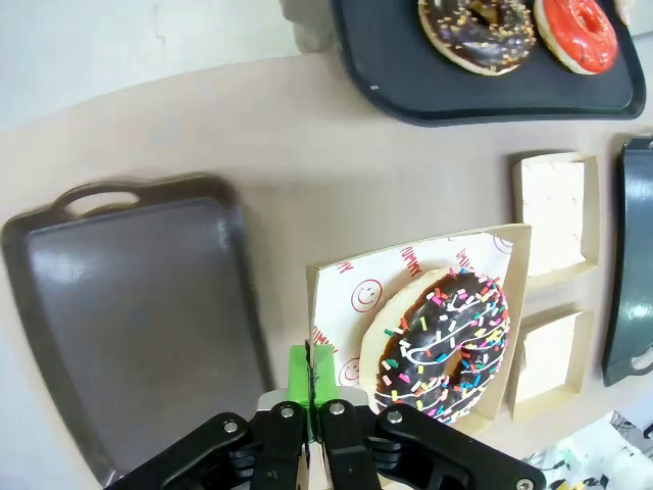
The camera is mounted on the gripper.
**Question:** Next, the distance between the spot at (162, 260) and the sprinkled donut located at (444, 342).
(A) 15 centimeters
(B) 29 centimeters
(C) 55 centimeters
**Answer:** (B) 29 centimeters

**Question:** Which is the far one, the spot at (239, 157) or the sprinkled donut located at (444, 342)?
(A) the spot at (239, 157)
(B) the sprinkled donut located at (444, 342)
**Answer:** (A) the spot at (239, 157)

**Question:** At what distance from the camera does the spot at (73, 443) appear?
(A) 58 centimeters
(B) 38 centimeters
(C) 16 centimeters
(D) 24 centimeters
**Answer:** (B) 38 centimeters

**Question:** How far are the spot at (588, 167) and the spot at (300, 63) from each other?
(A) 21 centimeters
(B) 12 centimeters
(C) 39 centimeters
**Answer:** (C) 39 centimeters

